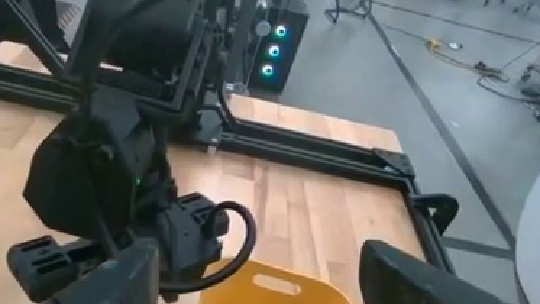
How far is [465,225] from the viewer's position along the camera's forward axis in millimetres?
2385

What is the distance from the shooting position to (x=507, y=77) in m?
4.26

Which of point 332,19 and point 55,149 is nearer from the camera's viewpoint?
point 55,149

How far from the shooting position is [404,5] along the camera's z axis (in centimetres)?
508.6

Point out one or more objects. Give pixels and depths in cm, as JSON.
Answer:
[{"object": "yellow-orange tray", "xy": [329, 301], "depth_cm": 45.9}]

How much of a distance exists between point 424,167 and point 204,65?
8.598 feet

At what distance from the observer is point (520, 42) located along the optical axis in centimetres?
473.8

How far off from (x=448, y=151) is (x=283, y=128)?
245.6cm

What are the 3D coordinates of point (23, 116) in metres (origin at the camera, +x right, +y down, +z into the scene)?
(-0.360, -0.053, 0.650)

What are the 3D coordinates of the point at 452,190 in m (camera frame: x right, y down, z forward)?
(0.962, 0.212, 2.632)

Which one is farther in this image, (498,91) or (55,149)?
(498,91)

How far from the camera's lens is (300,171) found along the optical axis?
2.449 feet

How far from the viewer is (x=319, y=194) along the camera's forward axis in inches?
27.93

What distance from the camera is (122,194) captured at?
25.1cm

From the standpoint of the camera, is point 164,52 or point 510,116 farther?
point 510,116

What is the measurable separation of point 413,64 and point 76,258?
411.6 centimetres

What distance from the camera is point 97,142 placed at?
24.0cm

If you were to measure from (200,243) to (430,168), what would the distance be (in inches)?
102.80
